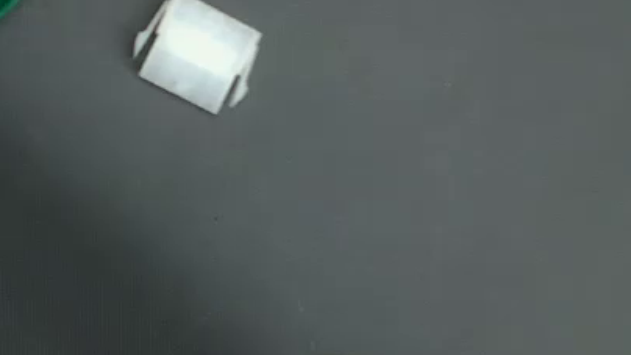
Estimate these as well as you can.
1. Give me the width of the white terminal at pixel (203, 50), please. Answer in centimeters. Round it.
3 cm
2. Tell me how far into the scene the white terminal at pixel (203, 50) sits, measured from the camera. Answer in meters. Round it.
0.24 m
